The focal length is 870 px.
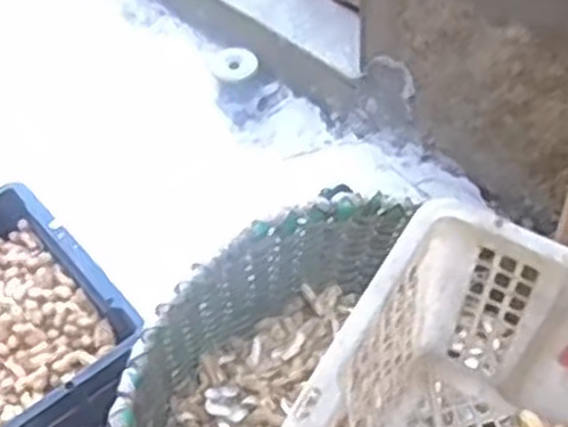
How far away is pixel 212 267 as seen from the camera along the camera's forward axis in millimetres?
702

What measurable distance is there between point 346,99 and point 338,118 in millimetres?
30

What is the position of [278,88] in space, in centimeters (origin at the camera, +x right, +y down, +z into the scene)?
(-0.8, -17.2, 124.9)

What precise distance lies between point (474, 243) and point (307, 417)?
0.160 metres

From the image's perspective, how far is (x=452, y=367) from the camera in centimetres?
64.3

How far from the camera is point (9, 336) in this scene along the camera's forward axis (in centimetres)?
97.1

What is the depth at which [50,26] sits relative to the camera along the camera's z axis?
5.076ft

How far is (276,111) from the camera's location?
1.272 meters

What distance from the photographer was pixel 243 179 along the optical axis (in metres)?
1.273

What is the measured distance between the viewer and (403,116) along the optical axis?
1.166m

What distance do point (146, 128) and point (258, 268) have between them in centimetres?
64.2

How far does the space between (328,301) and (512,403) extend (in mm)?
246

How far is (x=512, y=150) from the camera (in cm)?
106.1

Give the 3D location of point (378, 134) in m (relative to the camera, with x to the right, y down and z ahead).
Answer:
(0.129, -0.105, 1.210)

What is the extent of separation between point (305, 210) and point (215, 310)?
13.1 centimetres

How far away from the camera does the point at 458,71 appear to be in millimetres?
1054

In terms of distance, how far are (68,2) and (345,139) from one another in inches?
23.87

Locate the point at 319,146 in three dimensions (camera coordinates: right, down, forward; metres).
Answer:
(0.049, -0.092, 1.244)
